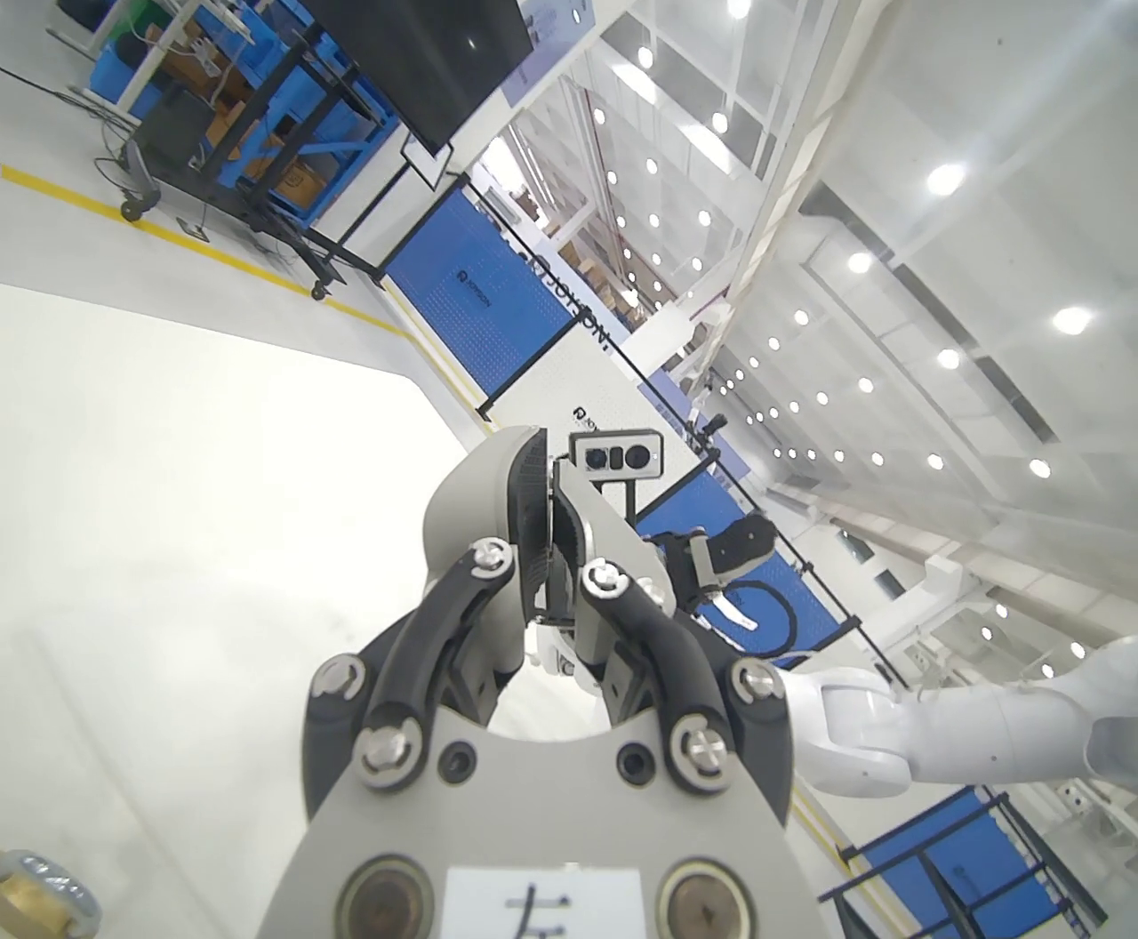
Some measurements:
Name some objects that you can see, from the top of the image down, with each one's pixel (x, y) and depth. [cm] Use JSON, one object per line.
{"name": "blue plastic bin", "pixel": [256, 58], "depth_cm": 204.6}
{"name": "black monitor", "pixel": [435, 62], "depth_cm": 189.1}
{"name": "cardboard box", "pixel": [228, 83], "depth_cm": 207.9}
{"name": "cardboard box", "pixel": [300, 184], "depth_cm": 247.7}
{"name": "blue barrier panel", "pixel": [485, 303], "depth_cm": 319.3}

